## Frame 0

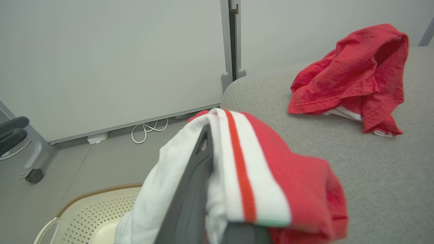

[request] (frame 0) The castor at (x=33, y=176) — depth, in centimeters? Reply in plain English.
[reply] Its depth is about 68.5 centimeters.
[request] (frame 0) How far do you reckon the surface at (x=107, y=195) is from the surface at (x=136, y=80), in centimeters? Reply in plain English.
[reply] Around 45.6 centimeters.
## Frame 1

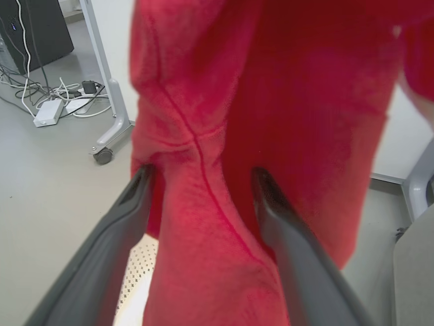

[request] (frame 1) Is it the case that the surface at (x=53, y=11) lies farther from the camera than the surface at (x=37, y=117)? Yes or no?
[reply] yes
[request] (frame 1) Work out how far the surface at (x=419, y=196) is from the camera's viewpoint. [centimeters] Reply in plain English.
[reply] The depth is 64.2 centimeters.
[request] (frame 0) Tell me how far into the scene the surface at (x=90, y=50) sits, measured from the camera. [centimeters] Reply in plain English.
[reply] Approximately 59.9 centimeters.
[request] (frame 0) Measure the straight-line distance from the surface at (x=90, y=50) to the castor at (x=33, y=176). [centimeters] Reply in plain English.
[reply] 61.2 centimeters
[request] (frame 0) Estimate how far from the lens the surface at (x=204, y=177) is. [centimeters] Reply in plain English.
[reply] Around 6.9 centimeters.
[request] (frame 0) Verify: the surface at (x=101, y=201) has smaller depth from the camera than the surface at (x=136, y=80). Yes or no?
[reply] yes
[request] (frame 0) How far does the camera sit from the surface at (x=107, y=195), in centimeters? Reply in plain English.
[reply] It's 47.0 centimeters away.
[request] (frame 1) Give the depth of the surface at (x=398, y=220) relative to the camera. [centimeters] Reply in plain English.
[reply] That's 67.4 centimeters.
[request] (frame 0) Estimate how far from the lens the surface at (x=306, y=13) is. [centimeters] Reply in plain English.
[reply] Its depth is about 66.4 centimeters.
